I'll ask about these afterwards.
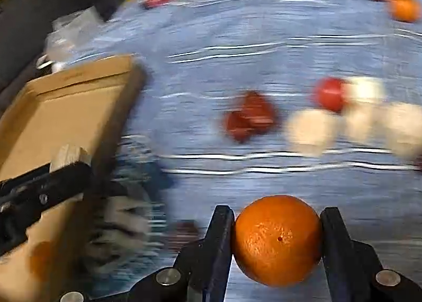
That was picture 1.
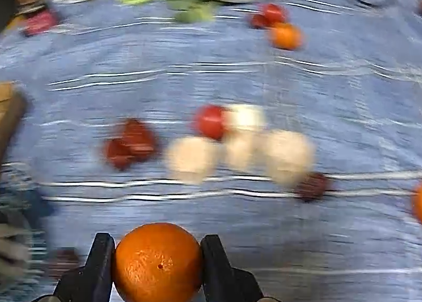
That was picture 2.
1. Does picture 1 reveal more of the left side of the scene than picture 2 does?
yes
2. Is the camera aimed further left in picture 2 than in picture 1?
no
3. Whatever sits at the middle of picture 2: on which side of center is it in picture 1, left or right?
right
